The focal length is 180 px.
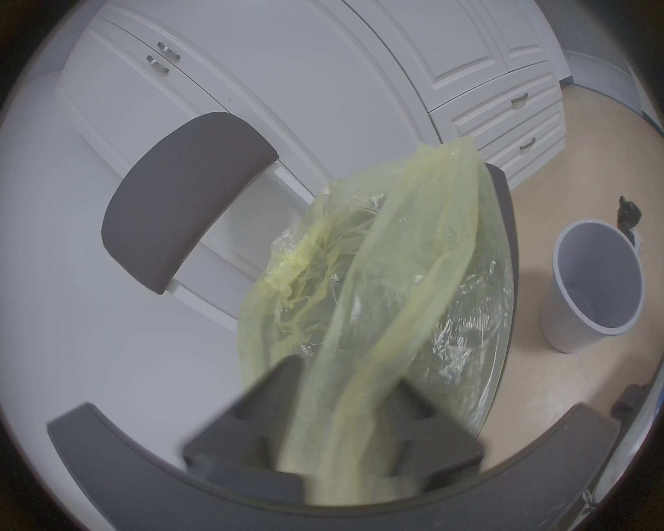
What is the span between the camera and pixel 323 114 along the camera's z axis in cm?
35.3

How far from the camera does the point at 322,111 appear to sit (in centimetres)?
34.9

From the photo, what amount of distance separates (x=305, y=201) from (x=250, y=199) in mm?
185

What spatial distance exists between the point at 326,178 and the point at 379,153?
6.31 inches

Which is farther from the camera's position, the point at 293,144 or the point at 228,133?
the point at 293,144

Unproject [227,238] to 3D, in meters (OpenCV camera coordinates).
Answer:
(-0.353, -0.093, 0.551)

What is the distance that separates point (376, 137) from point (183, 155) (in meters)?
0.443

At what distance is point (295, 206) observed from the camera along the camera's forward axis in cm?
49.8

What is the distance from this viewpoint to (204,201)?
27.8 cm

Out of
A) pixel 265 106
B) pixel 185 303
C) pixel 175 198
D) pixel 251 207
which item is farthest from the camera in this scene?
pixel 251 207

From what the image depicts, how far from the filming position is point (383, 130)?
15.26 inches

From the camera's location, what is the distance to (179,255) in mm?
262

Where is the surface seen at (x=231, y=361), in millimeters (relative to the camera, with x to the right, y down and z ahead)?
(-404, 380, 609)

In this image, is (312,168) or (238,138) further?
(312,168)

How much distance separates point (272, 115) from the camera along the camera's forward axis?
1.121ft

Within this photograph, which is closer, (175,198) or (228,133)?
(175,198)

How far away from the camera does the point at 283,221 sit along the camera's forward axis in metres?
0.535

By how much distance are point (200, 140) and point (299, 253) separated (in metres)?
0.309

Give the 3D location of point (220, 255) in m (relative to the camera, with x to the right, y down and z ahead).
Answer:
(-0.409, -0.039, 0.590)

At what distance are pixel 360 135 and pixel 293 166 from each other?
19.1 cm

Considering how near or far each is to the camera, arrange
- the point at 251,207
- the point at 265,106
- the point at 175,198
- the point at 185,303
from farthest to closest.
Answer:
the point at 251,207, the point at 265,106, the point at 185,303, the point at 175,198

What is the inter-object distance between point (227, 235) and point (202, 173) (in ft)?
1.003

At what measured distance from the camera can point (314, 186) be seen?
47.5 centimetres
